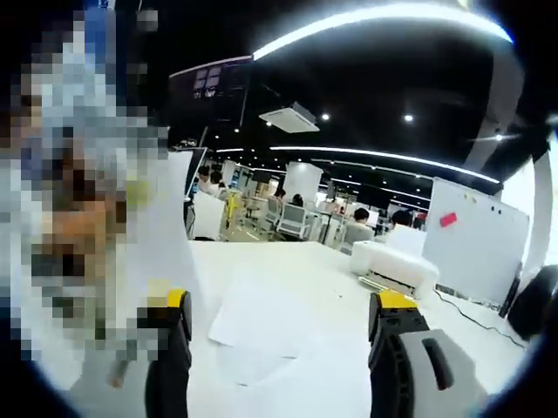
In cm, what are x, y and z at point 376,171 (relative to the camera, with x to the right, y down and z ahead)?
(291.8, -119.3, 491.1)

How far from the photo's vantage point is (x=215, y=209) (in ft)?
7.149

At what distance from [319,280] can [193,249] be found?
0.461m

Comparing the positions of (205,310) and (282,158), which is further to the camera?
(282,158)

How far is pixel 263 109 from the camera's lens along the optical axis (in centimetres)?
331.8

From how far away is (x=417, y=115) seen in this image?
2.018 metres

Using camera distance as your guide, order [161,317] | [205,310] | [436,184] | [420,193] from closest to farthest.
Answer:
[161,317] → [205,310] → [436,184] → [420,193]

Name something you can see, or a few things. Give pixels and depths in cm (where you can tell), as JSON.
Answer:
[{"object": "whiteboard", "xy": [475, 248]}, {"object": "white printer", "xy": [392, 266], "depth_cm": 64.5}, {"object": "table", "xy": [287, 261], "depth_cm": 74.1}]

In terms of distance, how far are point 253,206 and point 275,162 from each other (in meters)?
1.564

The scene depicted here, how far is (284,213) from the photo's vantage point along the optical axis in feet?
11.160

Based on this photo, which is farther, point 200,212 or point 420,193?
point 420,193

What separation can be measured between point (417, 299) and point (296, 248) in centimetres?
67.6

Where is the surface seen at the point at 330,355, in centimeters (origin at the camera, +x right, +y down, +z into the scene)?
(9.6, 27.0, 25.4)

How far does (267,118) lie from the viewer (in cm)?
342.1

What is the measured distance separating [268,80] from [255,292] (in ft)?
10.183

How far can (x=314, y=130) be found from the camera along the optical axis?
3388 mm

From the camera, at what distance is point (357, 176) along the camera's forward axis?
518.0cm

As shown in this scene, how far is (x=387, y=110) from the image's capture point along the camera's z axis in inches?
90.29
